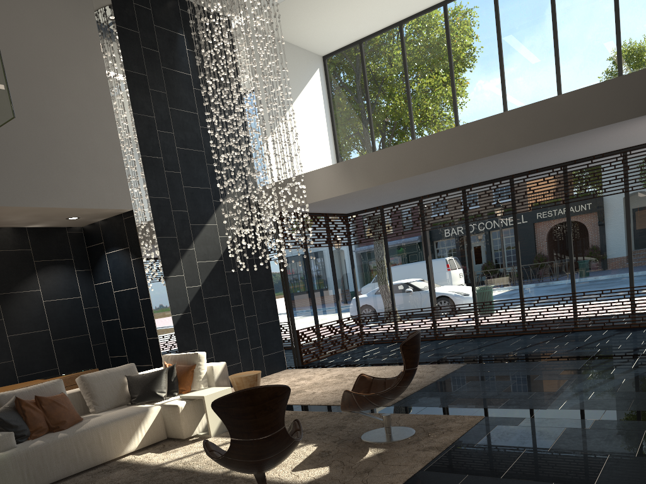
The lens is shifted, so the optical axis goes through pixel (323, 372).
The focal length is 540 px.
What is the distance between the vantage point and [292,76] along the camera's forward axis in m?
10.2

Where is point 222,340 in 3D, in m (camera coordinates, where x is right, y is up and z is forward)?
(-1.60, 0.51, 8.66)

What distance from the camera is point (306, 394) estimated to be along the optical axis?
7.37 metres

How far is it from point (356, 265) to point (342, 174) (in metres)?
3.05

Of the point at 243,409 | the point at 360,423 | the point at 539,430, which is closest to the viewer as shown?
the point at 243,409

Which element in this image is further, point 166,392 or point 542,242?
point 542,242

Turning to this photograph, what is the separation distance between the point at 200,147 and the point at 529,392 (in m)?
6.09

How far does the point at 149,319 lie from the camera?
25.3 feet

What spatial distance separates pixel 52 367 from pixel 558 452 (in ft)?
22.3

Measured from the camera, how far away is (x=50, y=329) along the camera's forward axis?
25.4 ft

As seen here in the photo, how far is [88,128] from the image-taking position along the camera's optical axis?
6904 millimetres

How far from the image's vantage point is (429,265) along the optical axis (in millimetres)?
10673

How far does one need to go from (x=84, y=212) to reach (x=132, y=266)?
3.05 ft

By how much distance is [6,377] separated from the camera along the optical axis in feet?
23.8

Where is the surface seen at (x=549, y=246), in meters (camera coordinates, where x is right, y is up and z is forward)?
(3.89, 2.17, 9.33)

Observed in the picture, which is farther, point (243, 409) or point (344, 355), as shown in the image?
point (344, 355)

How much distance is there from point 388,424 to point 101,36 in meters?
6.35

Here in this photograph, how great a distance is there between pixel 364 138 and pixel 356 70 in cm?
127

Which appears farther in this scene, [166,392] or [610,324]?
[610,324]

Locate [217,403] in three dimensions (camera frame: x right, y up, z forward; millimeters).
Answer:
(-603, -179, 3121)

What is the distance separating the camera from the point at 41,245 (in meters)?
7.68

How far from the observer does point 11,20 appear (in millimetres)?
6174

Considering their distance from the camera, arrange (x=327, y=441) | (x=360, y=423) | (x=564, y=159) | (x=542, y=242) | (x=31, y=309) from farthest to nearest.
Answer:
(x=542, y=242) > (x=564, y=159) > (x=31, y=309) > (x=360, y=423) > (x=327, y=441)
